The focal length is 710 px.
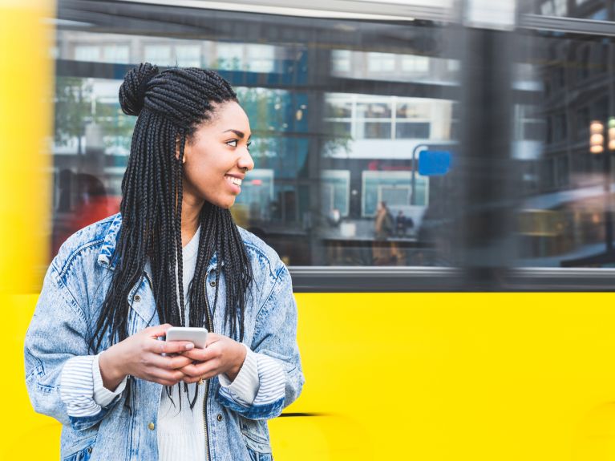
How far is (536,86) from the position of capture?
2781mm

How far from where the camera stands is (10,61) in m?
2.44

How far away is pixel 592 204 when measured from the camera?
2.86 m

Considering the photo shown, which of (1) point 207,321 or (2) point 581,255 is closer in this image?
(1) point 207,321

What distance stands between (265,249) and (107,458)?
578 millimetres

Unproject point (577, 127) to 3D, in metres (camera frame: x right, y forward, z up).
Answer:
(1.08, 2.84, 0.41)

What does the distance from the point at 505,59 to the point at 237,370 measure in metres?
1.80

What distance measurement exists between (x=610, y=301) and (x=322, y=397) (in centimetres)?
120

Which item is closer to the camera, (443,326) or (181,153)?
(181,153)

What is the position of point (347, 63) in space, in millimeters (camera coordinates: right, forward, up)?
(149, 2652, 620)

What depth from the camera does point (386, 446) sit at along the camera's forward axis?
8.48 feet

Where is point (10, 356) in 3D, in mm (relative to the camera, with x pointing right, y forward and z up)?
(-995, 2393, -422)

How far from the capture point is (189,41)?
101 inches

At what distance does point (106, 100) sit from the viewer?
2.54 m

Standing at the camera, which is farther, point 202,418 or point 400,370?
point 400,370

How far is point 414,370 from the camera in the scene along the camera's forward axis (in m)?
2.63

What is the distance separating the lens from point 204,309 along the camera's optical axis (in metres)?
1.56

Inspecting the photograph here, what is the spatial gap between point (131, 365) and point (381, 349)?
138cm

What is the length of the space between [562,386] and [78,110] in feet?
6.75

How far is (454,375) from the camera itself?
8.69 ft

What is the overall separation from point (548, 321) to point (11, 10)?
2.24 meters
